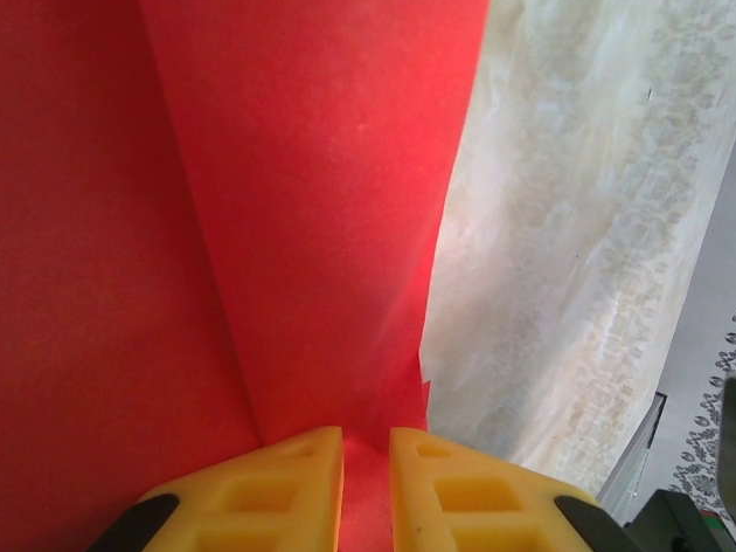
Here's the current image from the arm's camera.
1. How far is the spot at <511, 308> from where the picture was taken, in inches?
The spot at <511, 308> sits about 5.5 in away.
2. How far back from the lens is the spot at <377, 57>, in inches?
2.9 in.
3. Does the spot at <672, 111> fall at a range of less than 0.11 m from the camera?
No
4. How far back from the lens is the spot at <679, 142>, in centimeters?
23.6 cm or so.
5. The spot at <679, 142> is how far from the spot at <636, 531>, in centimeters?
I get 19.9 cm.
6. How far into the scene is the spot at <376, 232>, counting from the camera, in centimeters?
8.4 cm or so.
